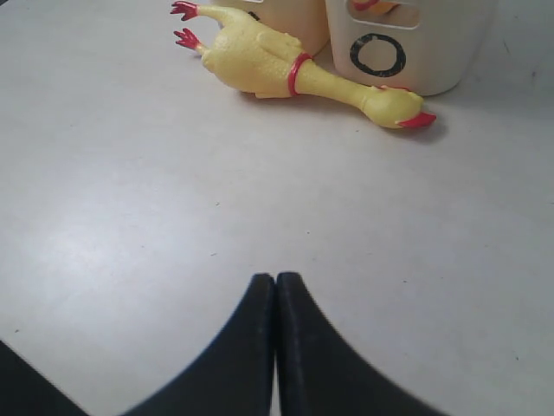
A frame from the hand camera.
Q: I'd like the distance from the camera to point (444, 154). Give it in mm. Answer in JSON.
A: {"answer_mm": 442}
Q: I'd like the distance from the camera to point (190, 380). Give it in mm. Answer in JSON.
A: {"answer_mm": 69}
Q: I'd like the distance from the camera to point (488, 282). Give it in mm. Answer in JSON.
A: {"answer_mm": 355}
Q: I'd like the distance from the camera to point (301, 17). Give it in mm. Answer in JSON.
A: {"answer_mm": 521}
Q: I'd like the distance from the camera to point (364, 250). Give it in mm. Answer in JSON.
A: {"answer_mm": 392}
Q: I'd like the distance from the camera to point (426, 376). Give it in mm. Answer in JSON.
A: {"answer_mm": 321}
